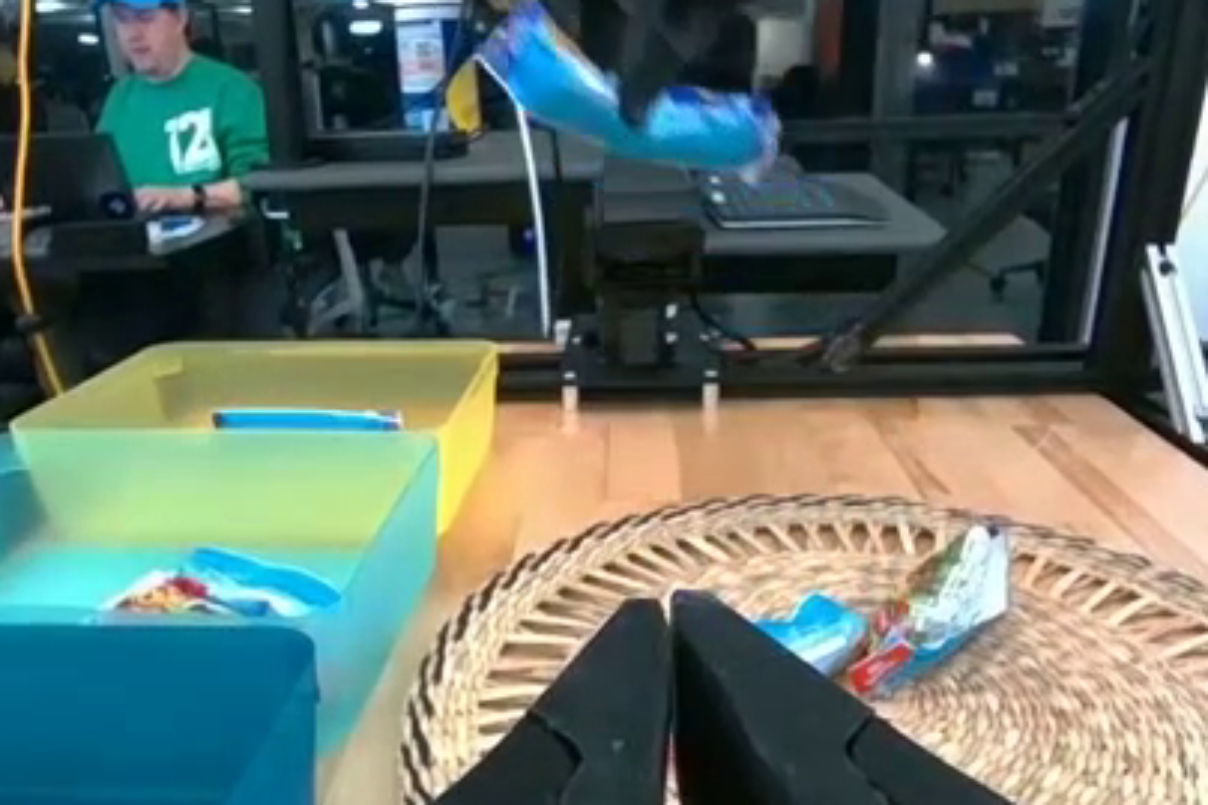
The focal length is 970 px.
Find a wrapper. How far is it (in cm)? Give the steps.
Location: (952, 603)
Edge pixels: (906, 585), (958, 647)
Size in pixels = √((958 − 906)² + (647 − 585)²) = 81 px
Real size ≈ 3.3 cm
Distance = focal length × real size ÷ size in pixels = 970 × 3.3 ÷ 81 = 39.5 cm
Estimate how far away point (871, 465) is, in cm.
62.4
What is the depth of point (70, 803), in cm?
35.4
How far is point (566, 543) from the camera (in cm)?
50.9
